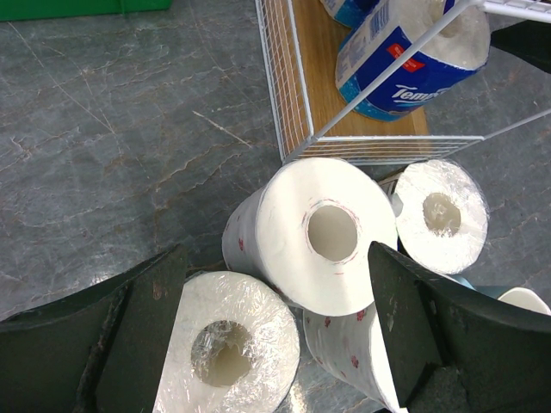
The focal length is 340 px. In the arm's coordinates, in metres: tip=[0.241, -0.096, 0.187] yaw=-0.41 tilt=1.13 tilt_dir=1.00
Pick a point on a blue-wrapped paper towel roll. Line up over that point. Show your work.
Blue-wrapped paper towel roll: at (458, 51)
Going straight down, the gripper lands at: (218, 267)
Offset right in the image ≈ 0.182 m
Offset up in the image ≈ 0.181 m
Image right, in the arm's axes = (cos(yaw), sin(yaw)) = (cos(-0.41), sin(-0.41)) = (0.917, -0.399)
Image up, in the arm's axes = (-sin(yaw), cos(yaw)) = (0.399, 0.917)
Move = offset right * image right + offset up * image up = 0.182 * (0.917, -0.399) + 0.181 * (0.399, 0.917) = (0.239, 0.093) m
New position = tip + move = (0.241, -0.096) + (0.239, 0.093) = (0.480, -0.003) m
Length of the move = sqrt(0.239^2 + 0.093^2) = 0.256 m
Lined up before moving (within 0.02 m)? 0.256 >= 0.02, so no
